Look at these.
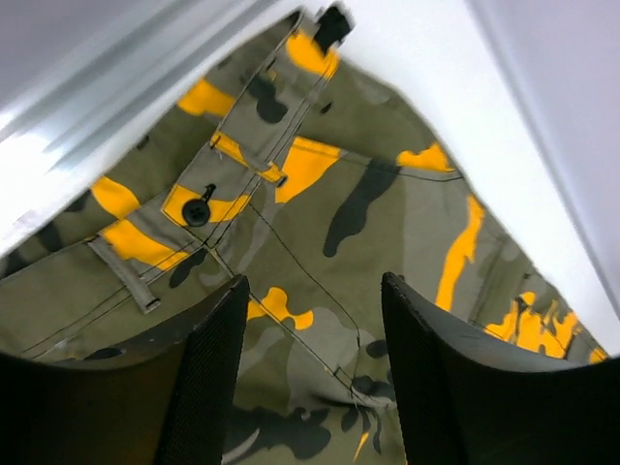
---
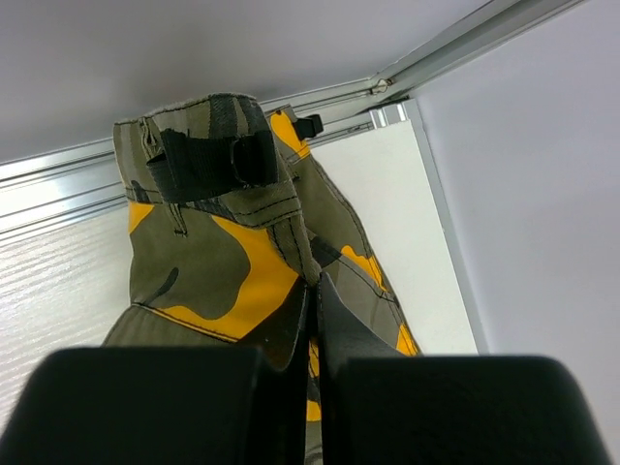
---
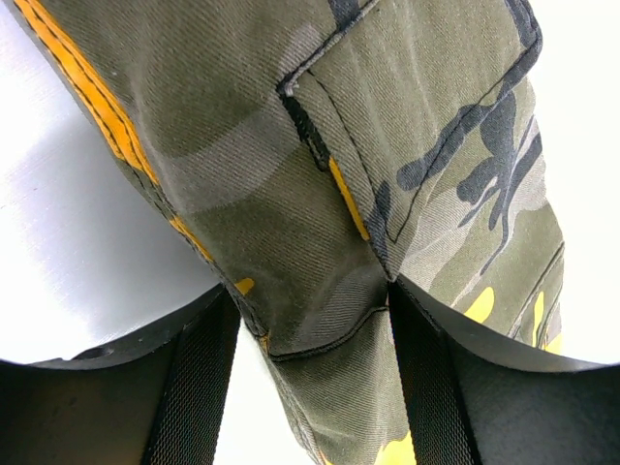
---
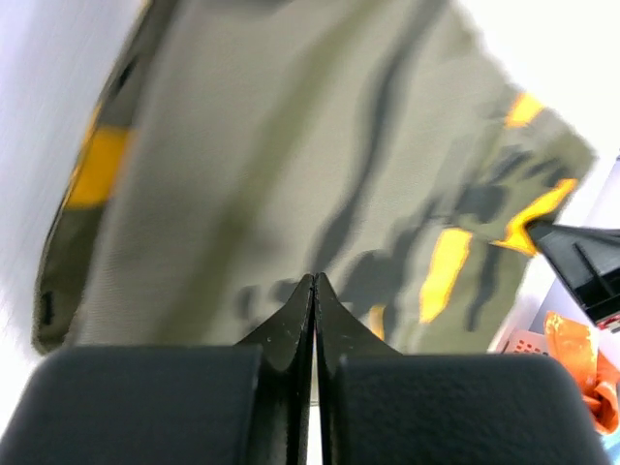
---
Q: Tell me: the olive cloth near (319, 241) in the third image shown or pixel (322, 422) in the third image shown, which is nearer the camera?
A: olive cloth near (319, 241) in the third image shown
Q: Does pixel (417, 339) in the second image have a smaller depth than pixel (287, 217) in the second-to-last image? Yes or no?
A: no
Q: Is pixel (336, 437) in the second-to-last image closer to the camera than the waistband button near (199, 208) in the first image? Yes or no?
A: yes
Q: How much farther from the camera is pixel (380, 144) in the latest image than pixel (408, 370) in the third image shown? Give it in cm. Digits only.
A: 7.4
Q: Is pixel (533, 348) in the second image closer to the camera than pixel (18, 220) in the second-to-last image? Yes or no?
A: no
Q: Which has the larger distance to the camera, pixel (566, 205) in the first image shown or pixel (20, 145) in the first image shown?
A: pixel (566, 205) in the first image shown
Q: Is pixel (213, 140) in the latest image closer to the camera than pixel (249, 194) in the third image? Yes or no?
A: no
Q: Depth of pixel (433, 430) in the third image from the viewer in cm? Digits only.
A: 9.2
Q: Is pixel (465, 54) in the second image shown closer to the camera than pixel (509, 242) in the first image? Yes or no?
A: yes
